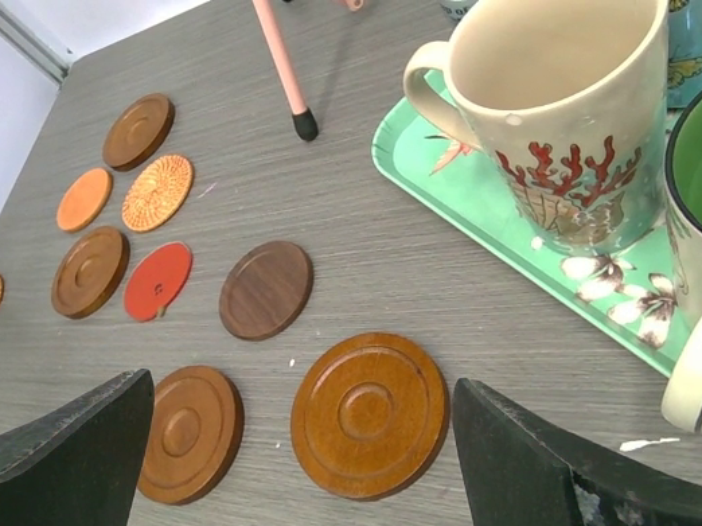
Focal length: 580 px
The breadth of the grooved brown coaster at (268, 285) is about 8.9 cm.
Ranking the grooved brown coaster at (268, 285) and the thicker brown disc at (93, 265) by depth, the farther comes out as the thicker brown disc.
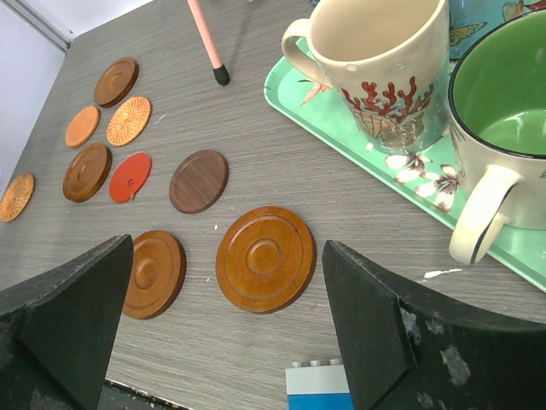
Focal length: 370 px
Ranking the grooved brown coaster at (198, 184) and the red disc at (130, 177) by depth, the farther comes out as the red disc.
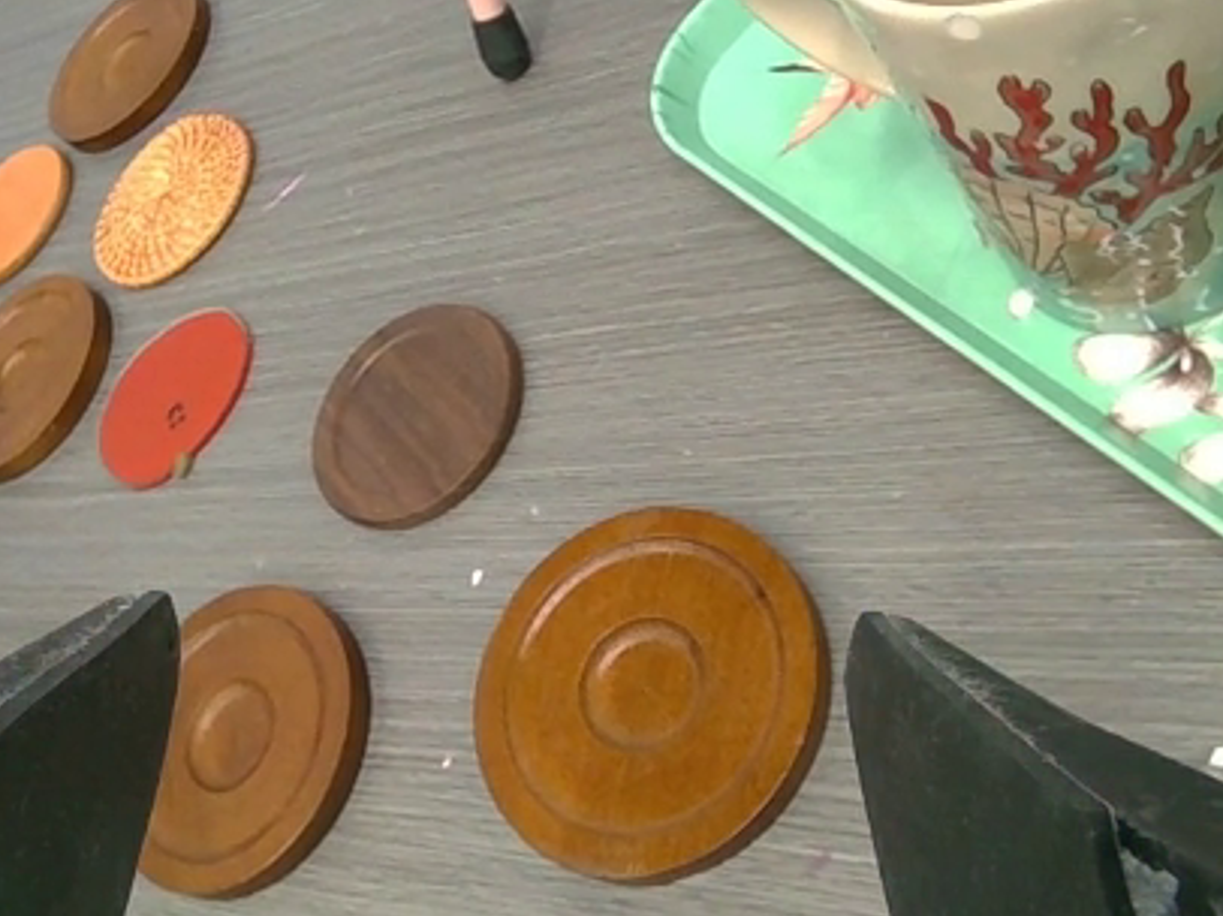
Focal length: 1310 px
Ranking the grooved brown coaster at (121, 73) and the thicker brown disc at (655, 661) by depth, the farther comes out as the grooved brown coaster.
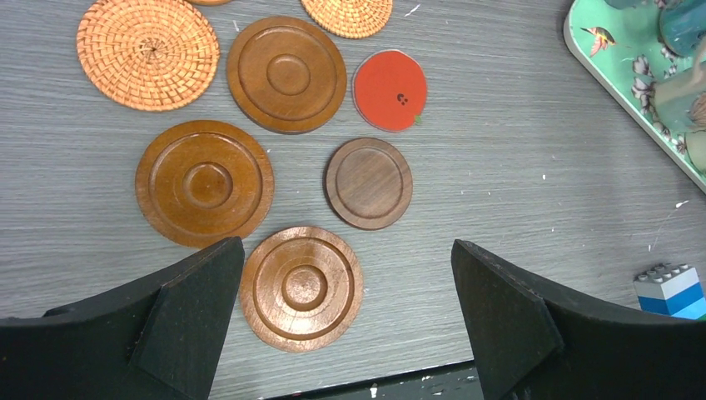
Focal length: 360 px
Ranking the tray at (633, 62) and the grooved brown coaster at (285, 68) by depth, the farther comes out as the tray.
